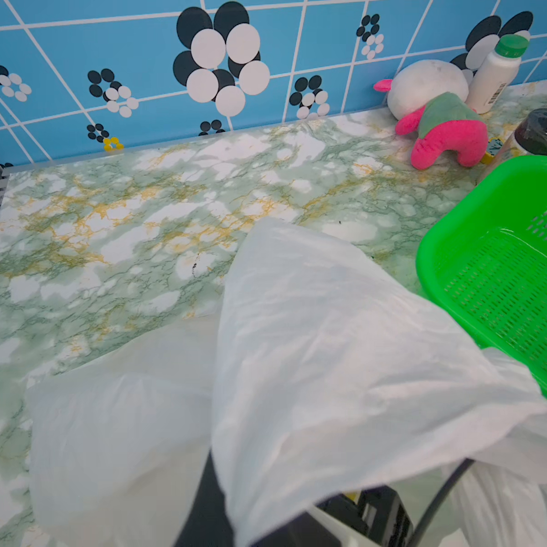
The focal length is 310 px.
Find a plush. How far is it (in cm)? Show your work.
Pixel: (429, 90)
Opposite edges: (410, 65), (459, 163)
Size in the image = √((459 − 410)² + (163 − 65)²) = 110 px
True size ≈ 17.2 cm
Distance from the camera = focal length × true size ÷ size in the image = 310 × 17.2 ÷ 110 = 48.5 cm
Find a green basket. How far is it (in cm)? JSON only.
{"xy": [535, 260], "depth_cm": 40.1}
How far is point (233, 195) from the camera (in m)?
0.494
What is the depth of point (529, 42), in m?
0.553
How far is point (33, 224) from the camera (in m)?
0.492
